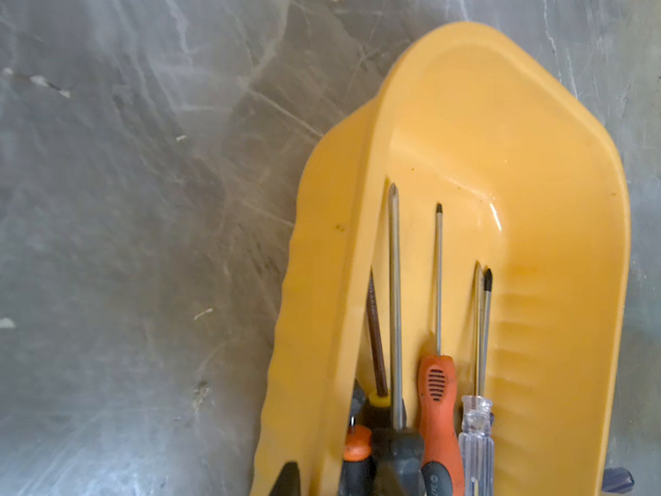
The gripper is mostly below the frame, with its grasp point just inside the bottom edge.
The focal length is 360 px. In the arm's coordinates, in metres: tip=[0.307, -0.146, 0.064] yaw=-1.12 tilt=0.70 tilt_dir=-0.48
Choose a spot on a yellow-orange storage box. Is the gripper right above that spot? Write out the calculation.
Yellow-orange storage box: at (513, 158)
Going straight down, the gripper lands at: (270, 424)
Offset right in the image ~ 0.132 m
Offset up in the image ~ 0.101 m
Image right, in the arm's axes = (cos(yaw), sin(yaw)) = (cos(-1.12), sin(-1.12)) = (0.436, -0.900)
Image up, in the arm's axes = (-sin(yaw), cos(yaw)) = (0.900, 0.436)
Move = offset right * image right + offset up * image up = 0.132 * (0.436, -0.900) + 0.101 * (0.900, 0.436) = (0.148, -0.075) m
Goal = tip + move = (0.307, -0.146) + (0.148, -0.075) = (0.455, -0.221) m
Length of the move = sqrt(0.148**2 + (-0.075)**2) = 0.166 m
Lined up (within 0.02 m)? 0.166 >= 0.02, so no
